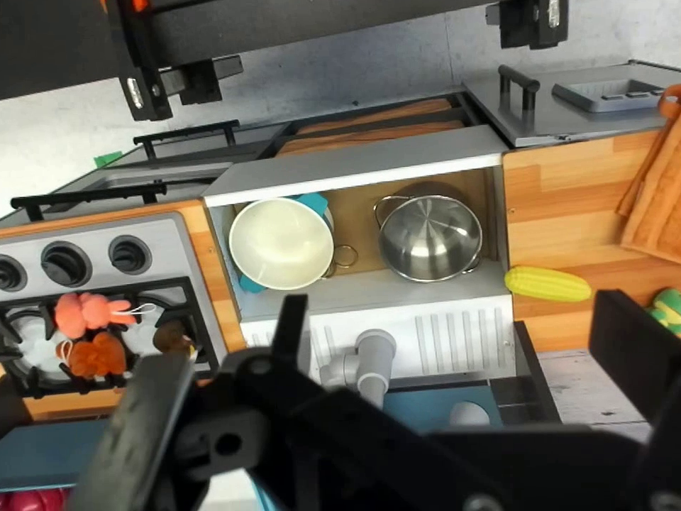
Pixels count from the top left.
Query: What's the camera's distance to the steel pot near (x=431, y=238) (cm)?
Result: ~64.1 cm
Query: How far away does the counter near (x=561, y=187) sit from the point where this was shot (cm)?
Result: ~52.6 cm
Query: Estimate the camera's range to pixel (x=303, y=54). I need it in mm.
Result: ~1055 mm
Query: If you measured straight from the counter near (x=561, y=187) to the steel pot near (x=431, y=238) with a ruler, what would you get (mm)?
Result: ~169 mm
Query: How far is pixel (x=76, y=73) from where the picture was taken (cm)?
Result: ~39.0 cm
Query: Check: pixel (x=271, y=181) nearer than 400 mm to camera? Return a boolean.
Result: false
